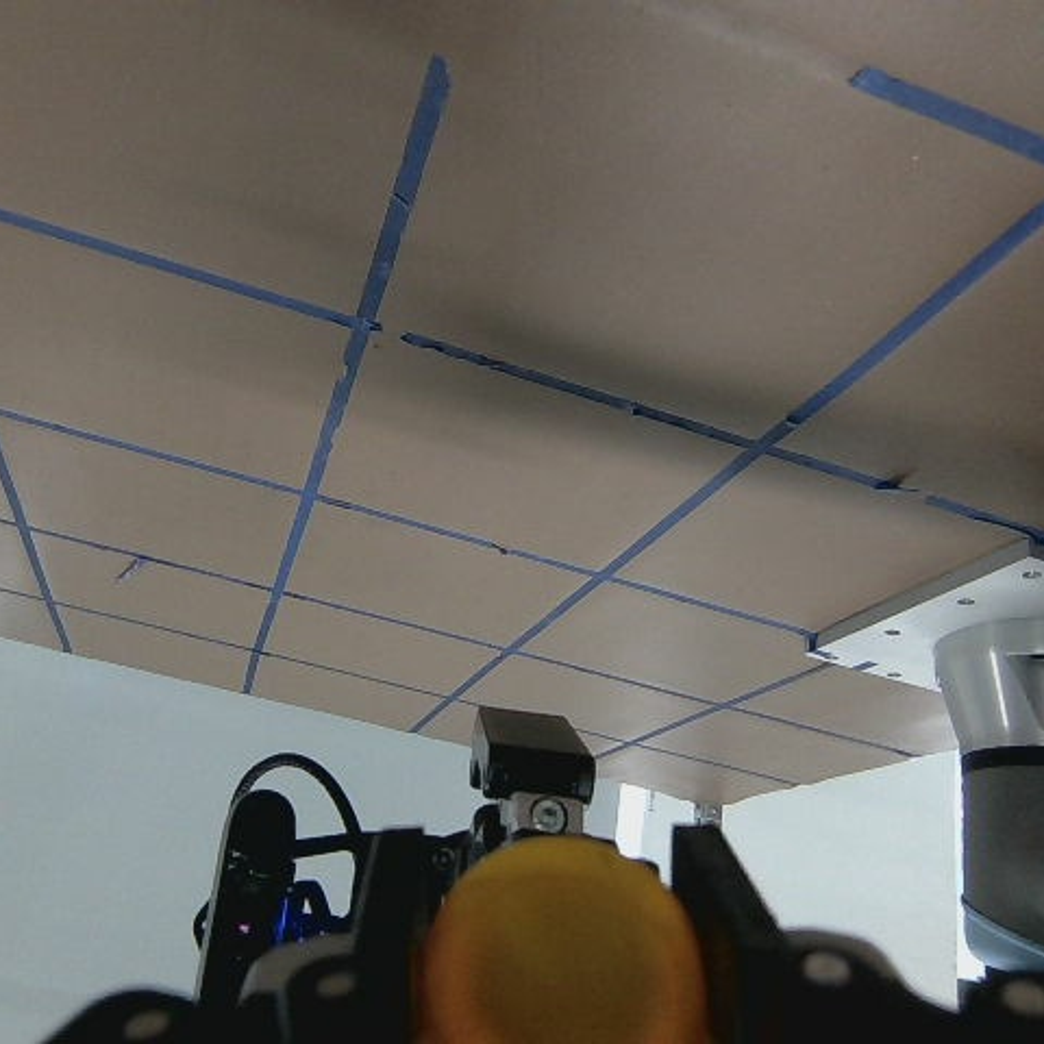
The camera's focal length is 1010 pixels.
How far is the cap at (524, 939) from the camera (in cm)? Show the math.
True size ≈ 3.6 cm
Edge pixels: (427, 939), (697, 939)
Apparent size = 697 - 427 = 270 px
Depth = focal length * true size / apparent size = 1010 * 3.6 / 270 = 13.5 cm
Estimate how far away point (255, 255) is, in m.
0.508
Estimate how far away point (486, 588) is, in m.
0.875
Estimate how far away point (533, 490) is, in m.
0.691
